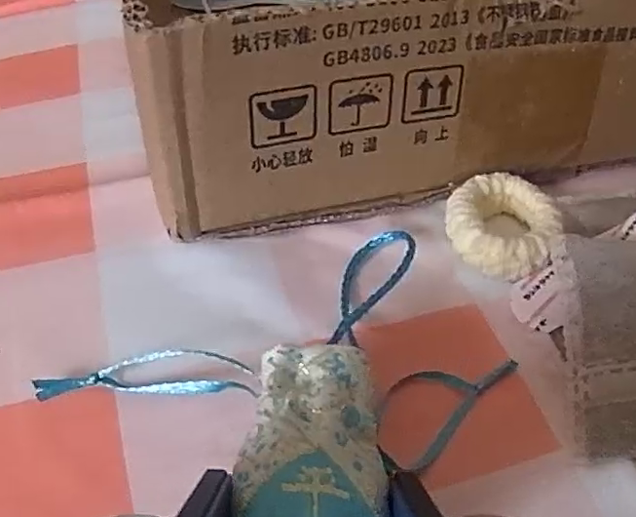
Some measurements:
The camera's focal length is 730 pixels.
Estimate how far pixel (367, 30) lies from pixel (96, 178) in the physical scene. Report lengths in cm.
12.1 cm
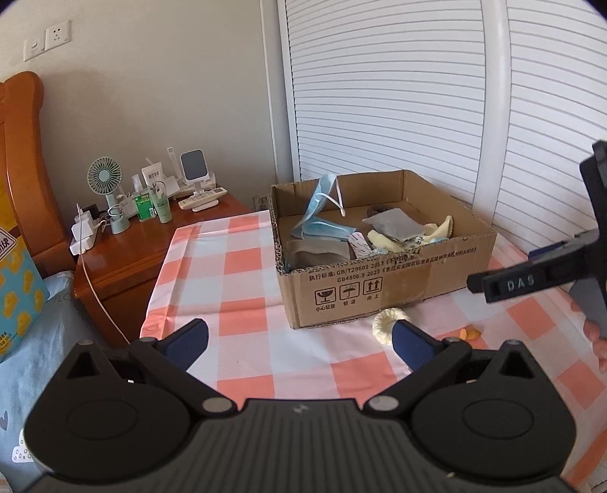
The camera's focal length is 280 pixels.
Estimate how far pixel (391, 290) lies from pixel (452, 78) in the physical scene. Report lengths in cm.
47.0 cm
